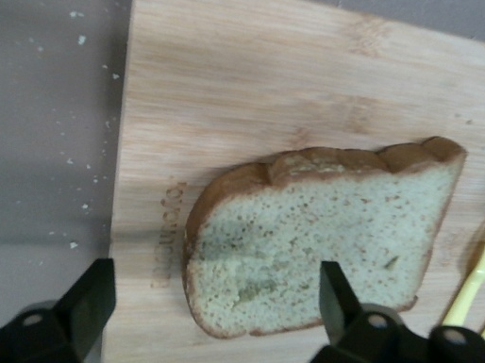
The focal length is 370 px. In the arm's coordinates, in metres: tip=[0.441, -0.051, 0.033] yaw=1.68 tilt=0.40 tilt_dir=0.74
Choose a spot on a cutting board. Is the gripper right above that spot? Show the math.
Cutting board: at (243, 74)
Spot straight below the gripper: (217, 257)
Gap right in the picture ≈ 0.018 m
Gap up in the picture ≈ 0.083 m
Picture right, in the arm's axes = (cos(yaw), sin(yaw)) = (cos(1.68), sin(1.68)) = (-0.109, 0.994)
Picture up, in the arm's axes = (-sin(yaw), cos(yaw)) = (-0.994, -0.109)
Move = gap right × picture right + gap up × picture up = 0.018 × (-0.109, 0.994) + 0.083 × (-0.994, -0.109) = (-0.084, 0.009) m
Goal = tip + move = (0.441, -0.051) + (-0.084, 0.009) = (0.357, -0.042) m
Distance to move = √((-0.084)² + 0.009²) = 0.084 m
Lined up (within 0.02 m)? 0.084 ≥ 0.02, so no
